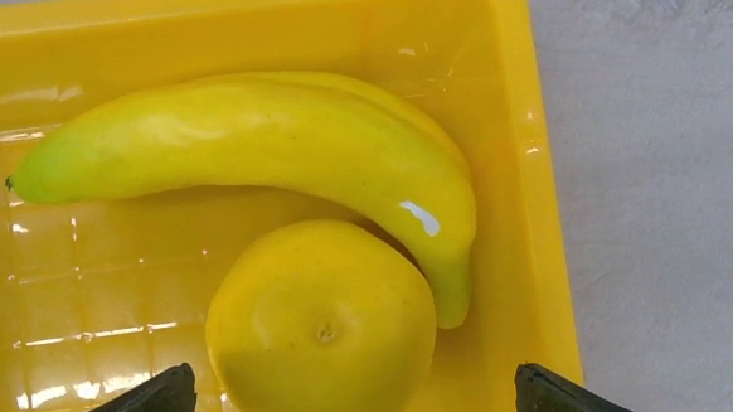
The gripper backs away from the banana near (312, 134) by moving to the right.
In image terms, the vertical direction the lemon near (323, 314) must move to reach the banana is up.
